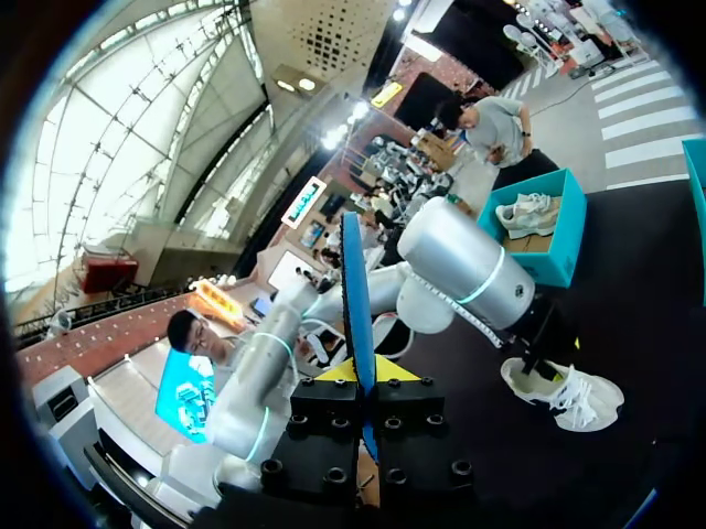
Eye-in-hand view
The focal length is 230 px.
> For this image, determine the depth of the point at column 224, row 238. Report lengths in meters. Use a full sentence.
The point at column 224, row 238 appears at a camera distance of 5.994 m.
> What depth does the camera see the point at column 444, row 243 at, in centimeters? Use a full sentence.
The point at column 444, row 243 lies at roughly 24.9 cm from the camera.
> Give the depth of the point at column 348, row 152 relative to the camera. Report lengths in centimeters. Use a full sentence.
The range from the camera to the point at column 348, row 152 is 580.5 cm.
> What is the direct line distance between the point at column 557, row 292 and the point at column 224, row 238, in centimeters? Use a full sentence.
The distance of the point at column 557, row 292 from the point at column 224, row 238 is about 742.3 cm.
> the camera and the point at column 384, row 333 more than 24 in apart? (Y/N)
Y
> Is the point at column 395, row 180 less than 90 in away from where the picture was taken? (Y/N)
N
